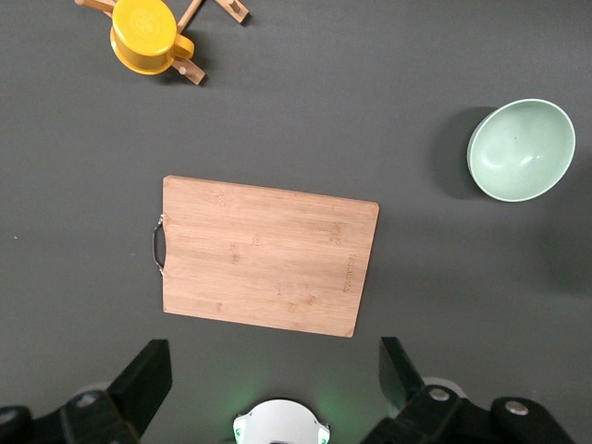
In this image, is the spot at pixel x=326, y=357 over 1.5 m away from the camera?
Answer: no
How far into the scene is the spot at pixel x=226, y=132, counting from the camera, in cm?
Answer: 53.1 cm
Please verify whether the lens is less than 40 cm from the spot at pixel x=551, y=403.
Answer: no
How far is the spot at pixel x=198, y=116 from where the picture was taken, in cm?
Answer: 52.5 cm
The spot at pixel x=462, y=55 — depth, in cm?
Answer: 48.6 cm
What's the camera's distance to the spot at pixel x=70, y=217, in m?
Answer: 0.582 m
